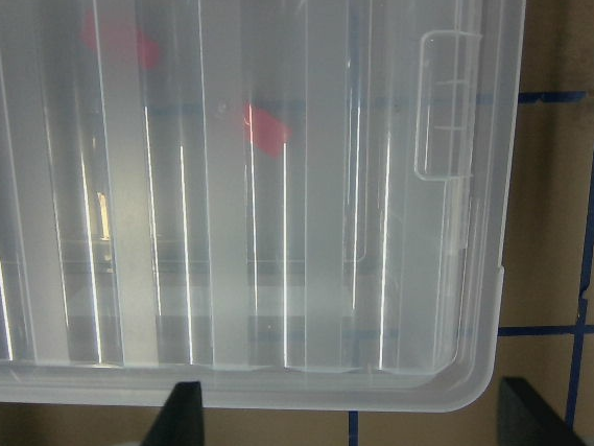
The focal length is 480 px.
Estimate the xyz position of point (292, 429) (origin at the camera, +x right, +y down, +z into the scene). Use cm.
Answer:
(-0.4, 22.8, 53.9)

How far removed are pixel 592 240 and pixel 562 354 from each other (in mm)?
127

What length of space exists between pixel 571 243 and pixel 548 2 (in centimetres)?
23.4

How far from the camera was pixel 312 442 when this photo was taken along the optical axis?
0.541 meters

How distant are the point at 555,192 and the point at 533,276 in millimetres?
88

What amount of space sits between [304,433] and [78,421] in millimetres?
250

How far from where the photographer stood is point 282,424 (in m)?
0.538

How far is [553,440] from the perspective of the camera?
111 mm

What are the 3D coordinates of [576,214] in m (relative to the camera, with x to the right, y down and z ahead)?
(0.279, -0.008, 0.471)

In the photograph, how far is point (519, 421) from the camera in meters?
0.129

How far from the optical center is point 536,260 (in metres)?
0.484

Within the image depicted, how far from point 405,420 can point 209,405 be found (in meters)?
0.286

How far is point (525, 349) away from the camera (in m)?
0.506

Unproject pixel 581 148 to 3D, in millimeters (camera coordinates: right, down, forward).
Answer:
(276, -72, 456)

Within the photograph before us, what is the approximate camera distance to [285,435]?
54.0 cm

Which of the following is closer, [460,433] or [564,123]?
[564,123]

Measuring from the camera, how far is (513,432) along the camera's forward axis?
134mm

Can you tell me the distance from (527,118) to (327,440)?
39.9 centimetres

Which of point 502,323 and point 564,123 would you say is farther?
point 502,323

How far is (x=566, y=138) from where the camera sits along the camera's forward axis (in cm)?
45.4
